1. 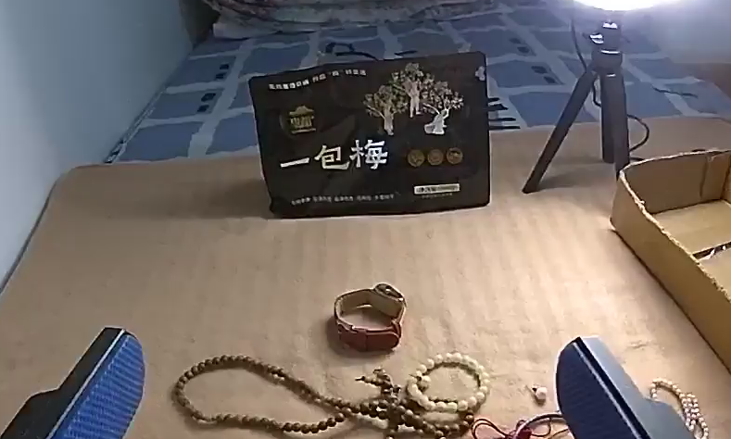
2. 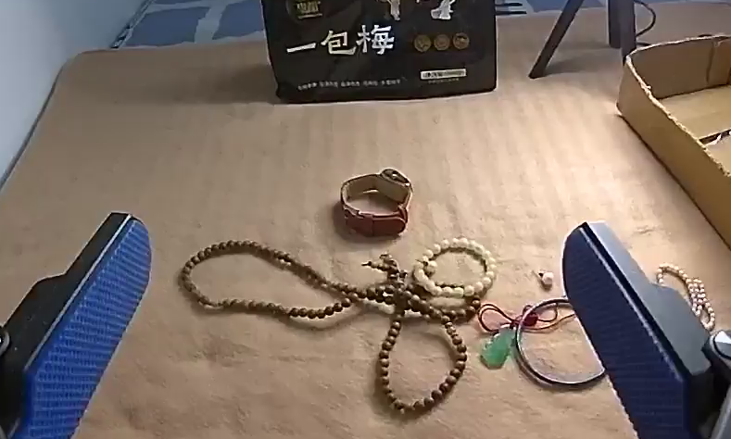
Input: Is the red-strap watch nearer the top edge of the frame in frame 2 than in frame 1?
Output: yes
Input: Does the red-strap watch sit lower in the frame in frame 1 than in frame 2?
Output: yes
